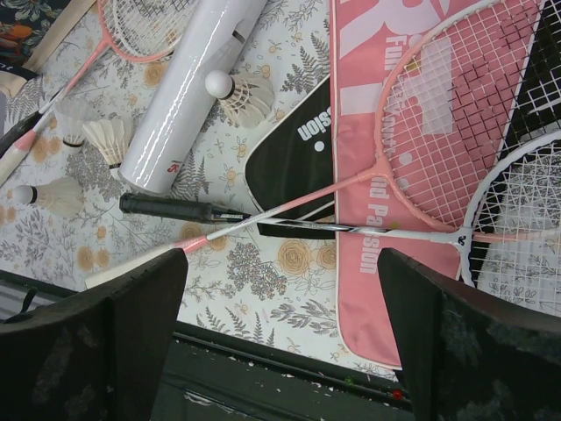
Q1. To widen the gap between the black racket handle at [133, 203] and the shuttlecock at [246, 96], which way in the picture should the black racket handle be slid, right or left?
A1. left

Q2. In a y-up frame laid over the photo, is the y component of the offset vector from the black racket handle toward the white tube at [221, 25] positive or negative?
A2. positive

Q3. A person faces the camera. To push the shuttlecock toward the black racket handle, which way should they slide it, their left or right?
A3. right

